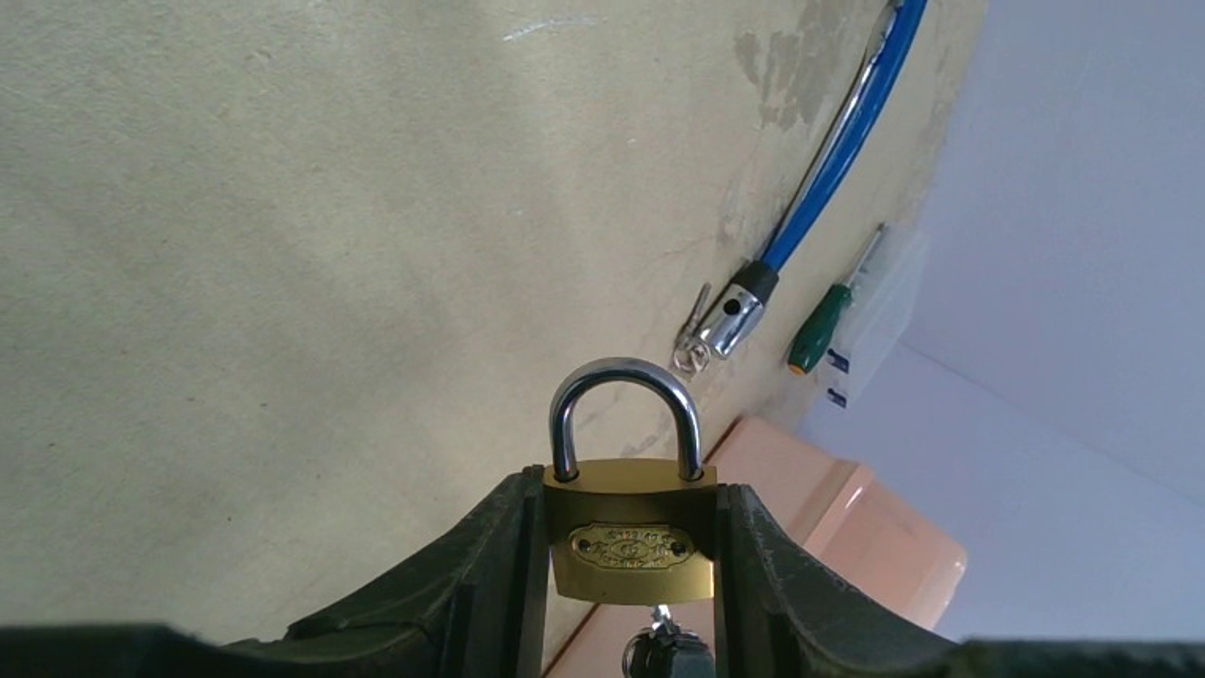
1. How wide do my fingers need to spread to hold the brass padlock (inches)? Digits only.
1.3
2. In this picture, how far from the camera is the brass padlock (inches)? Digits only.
5.2
